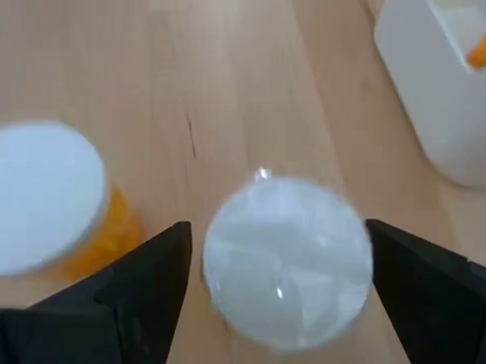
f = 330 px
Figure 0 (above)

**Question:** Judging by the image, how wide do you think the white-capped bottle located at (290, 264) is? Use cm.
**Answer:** Around 4.5 centimeters.

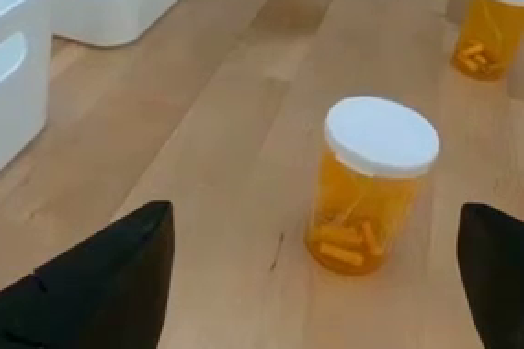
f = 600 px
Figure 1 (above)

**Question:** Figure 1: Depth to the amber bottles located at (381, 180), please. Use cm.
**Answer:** Around 23.1 centimeters.

